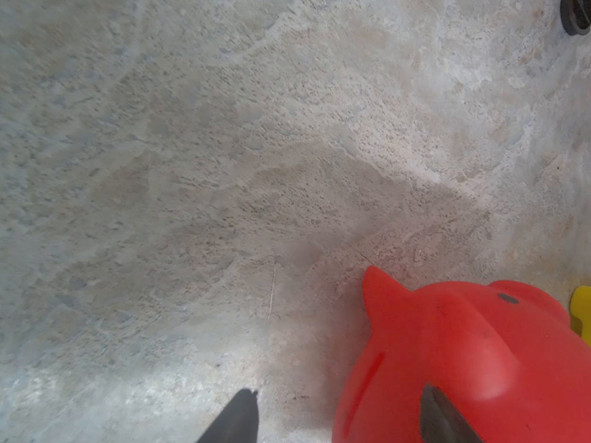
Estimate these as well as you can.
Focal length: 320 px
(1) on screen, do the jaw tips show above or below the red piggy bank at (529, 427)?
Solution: The jaw tips appear above the red piggy bank at (529, 427) in the image.
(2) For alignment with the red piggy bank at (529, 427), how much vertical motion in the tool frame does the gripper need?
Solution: Should be 0.003 m down.
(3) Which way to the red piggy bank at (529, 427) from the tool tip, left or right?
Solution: Right, as far as I can tell.
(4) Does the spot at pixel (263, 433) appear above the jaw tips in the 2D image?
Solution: No.
